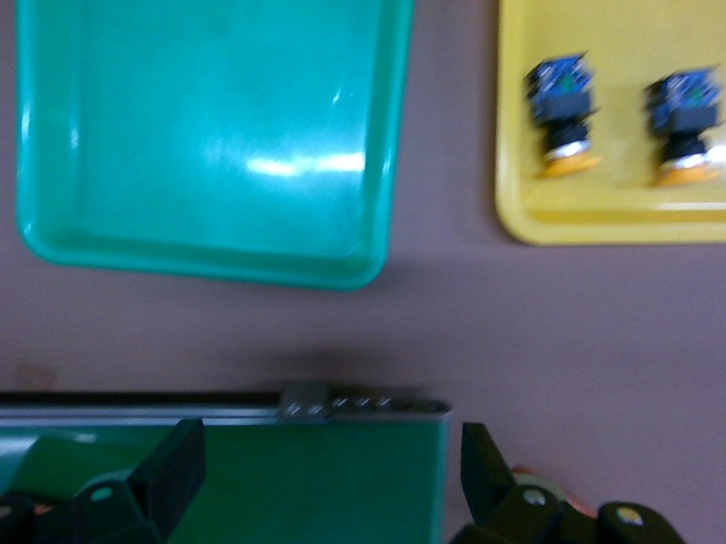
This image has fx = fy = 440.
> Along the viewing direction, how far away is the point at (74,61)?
12.1 inches
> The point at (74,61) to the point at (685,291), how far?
19.7 inches
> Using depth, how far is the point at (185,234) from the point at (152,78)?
4.4 inches
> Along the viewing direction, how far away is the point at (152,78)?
12.3 inches
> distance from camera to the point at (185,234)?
12.9 inches
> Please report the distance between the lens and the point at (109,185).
12.6 inches
